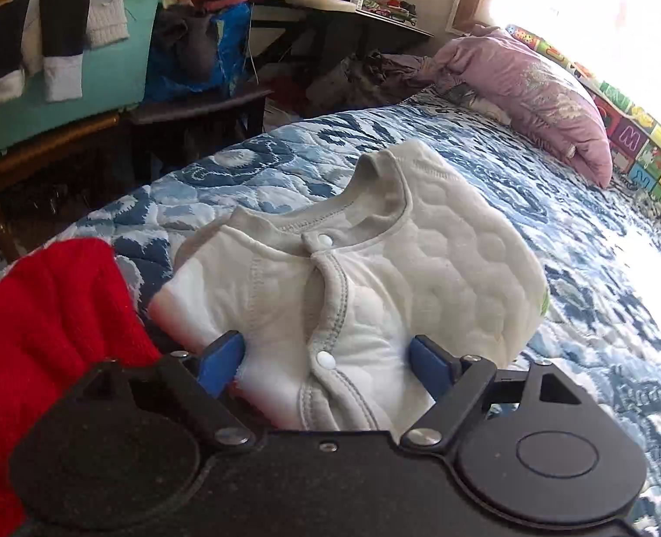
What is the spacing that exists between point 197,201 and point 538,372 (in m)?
0.275

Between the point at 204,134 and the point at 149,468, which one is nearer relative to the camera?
the point at 149,468

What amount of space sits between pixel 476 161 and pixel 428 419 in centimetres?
60.4

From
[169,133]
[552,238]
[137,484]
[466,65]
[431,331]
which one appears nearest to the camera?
[137,484]

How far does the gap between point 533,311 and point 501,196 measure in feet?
1.220

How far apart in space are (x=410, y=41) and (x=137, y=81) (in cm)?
121.1

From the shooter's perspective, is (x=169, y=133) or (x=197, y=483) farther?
(x=169, y=133)

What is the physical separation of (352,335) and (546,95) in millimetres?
1035

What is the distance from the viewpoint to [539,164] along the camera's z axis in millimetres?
742

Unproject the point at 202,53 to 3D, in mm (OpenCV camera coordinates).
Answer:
(-303, -510, 602)

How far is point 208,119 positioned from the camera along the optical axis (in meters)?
0.758

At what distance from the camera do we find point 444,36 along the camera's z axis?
121.2 cm

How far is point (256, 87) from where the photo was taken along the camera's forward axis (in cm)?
87.1

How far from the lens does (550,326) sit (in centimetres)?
25.9

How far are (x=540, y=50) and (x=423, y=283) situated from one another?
5.149 ft

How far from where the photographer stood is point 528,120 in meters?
0.788

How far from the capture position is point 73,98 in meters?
0.391

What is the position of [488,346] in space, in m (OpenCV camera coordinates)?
(0.084, 0.041, 0.154)

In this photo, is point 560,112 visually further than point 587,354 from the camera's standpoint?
Yes

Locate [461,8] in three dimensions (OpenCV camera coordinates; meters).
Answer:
(0.642, -1.261, 1.102)

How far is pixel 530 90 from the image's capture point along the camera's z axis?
2.418 ft

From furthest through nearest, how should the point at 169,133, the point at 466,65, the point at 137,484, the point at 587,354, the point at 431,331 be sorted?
the point at 466,65, the point at 169,133, the point at 587,354, the point at 431,331, the point at 137,484

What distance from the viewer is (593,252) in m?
0.440
